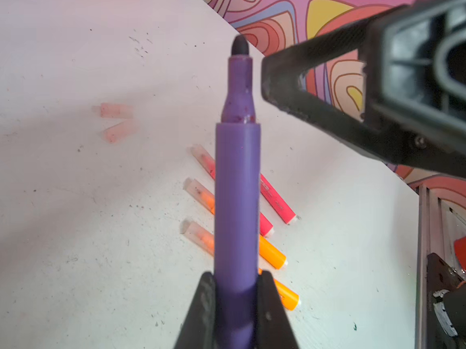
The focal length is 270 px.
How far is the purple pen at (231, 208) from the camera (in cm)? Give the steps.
Actual size ≈ 1.3 cm
Opposite edges: (215, 208), (258, 208)
Size in the image = 258 − 215 = 43 px
Depth = focal length × actual size / size in the image = 270 × 1.3 / 43 = 8.2 cm
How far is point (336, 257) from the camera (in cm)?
34.7
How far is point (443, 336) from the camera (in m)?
0.331
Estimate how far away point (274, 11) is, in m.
0.669
